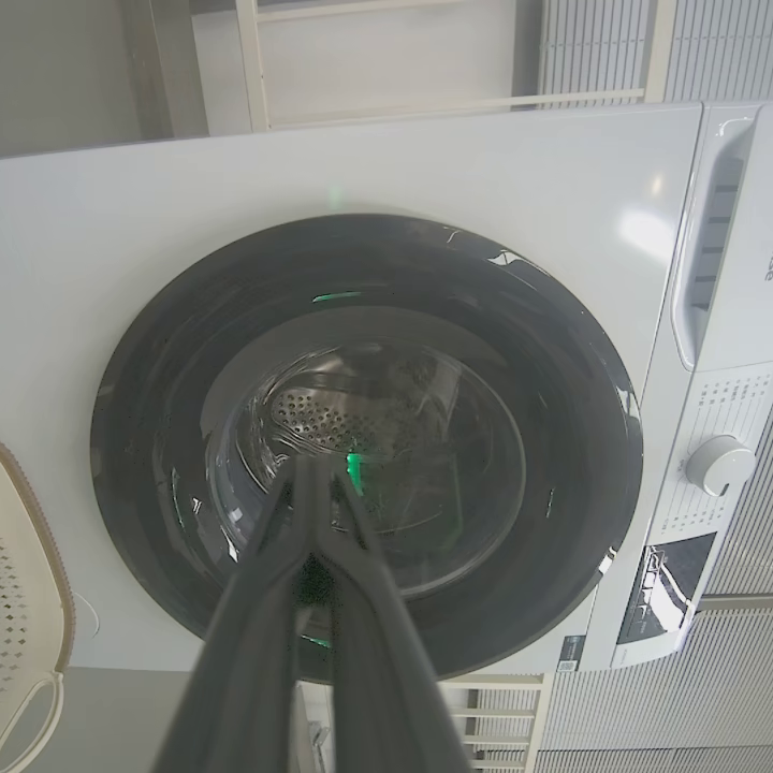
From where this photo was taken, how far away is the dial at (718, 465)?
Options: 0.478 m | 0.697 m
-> 0.478 m
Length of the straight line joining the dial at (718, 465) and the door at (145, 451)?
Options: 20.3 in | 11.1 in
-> 20.3 in
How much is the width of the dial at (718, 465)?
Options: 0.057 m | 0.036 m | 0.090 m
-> 0.057 m
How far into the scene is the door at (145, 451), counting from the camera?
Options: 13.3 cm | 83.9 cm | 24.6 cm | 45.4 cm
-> 45.4 cm
